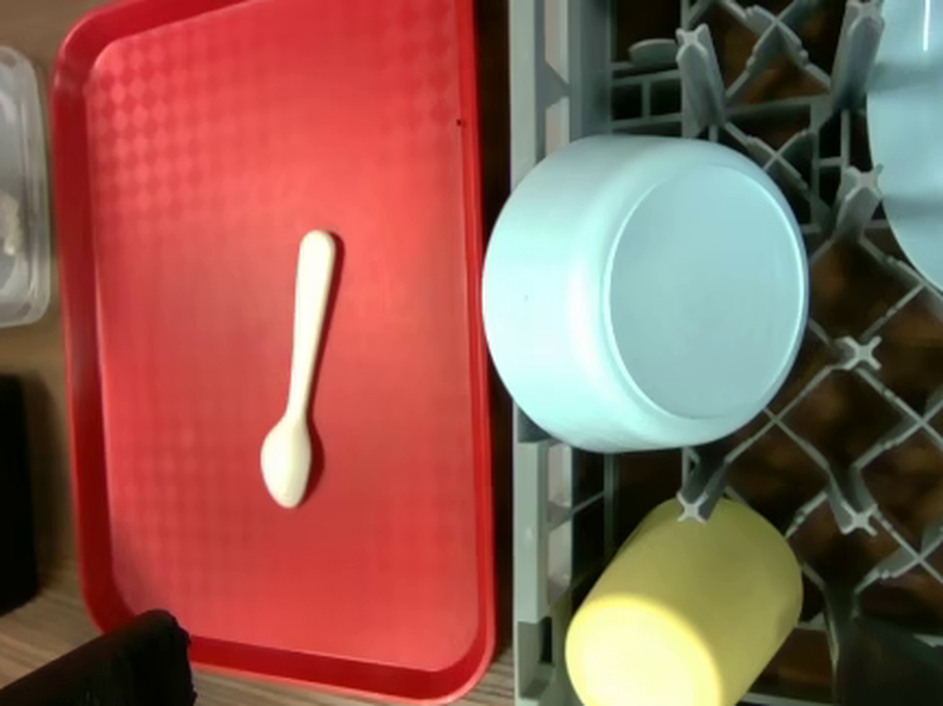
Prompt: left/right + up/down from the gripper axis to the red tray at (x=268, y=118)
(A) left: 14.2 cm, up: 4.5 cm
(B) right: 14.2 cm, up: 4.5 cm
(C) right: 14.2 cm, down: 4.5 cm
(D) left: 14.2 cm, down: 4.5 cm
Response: (A)

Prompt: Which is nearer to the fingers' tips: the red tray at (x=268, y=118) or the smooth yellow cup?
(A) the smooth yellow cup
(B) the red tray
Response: (A)

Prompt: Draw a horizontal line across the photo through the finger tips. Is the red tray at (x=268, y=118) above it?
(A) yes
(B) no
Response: (A)

